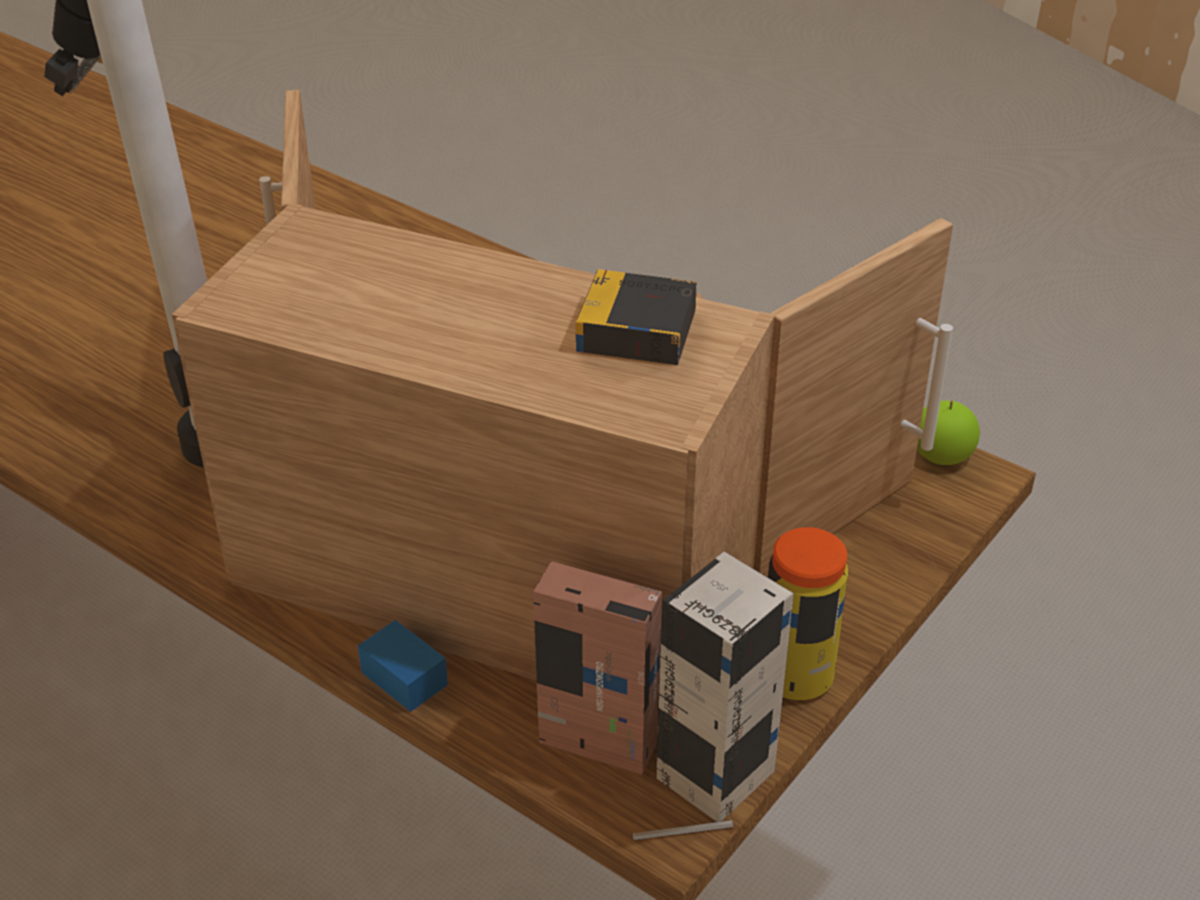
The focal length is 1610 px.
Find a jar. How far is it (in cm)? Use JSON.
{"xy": [813, 606], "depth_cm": 129.1}
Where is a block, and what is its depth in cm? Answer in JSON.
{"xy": [403, 665], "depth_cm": 135.7}
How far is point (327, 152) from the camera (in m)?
3.74
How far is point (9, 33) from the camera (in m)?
4.22
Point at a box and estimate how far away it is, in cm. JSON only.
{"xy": [721, 684], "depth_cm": 117.4}
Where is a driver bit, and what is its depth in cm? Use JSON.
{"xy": [682, 830], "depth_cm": 126.3}
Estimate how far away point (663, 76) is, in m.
4.03
